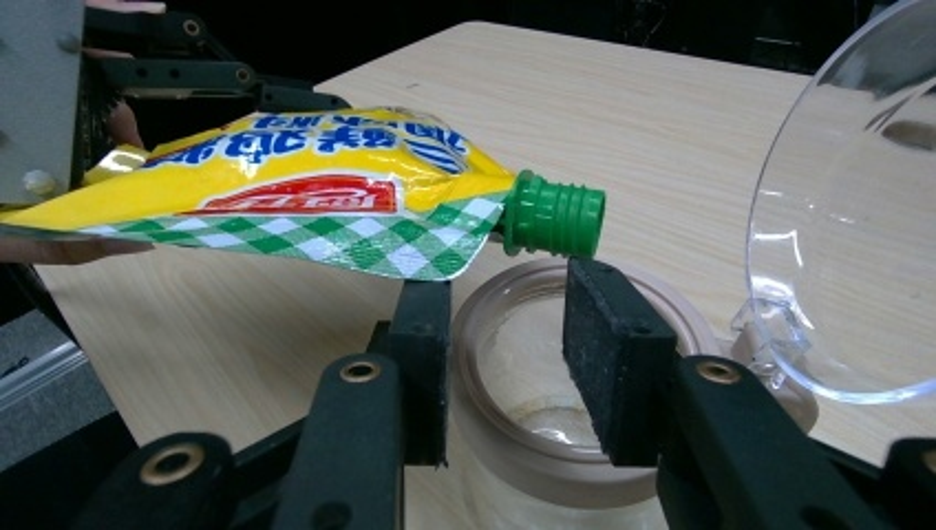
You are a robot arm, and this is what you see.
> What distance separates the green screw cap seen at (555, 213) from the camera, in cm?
10.3
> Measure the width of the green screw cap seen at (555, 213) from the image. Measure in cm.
2.0
